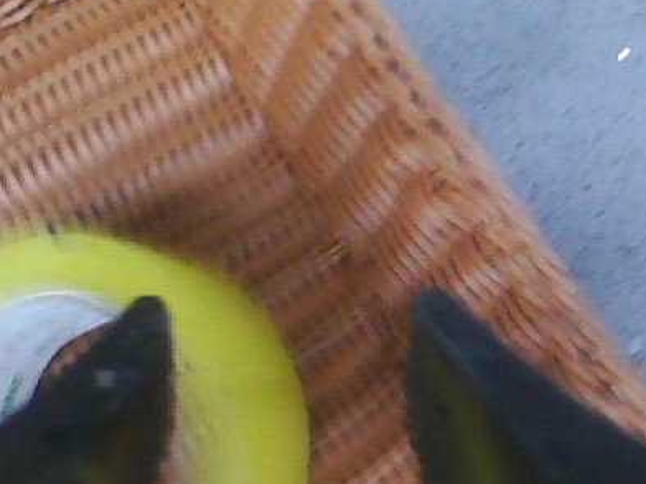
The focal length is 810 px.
the spot at pixel (597,356) or the spot at pixel (579,232) in front = spot at pixel (597,356)
the spot at pixel (162,23) depth (from camera) (centimetres) = 30
larger camera distance the spot at pixel (167,129) or the spot at pixel (42,455) = spot at pixel (167,129)
the spot at pixel (477,172) depth (from camera) (centimetres) = 24
measured depth of the spot at pixel (543,23) (centimetres) = 33
line length the spot at pixel (42,455) to the spot at pixel (543,23) (centimetres) = 30
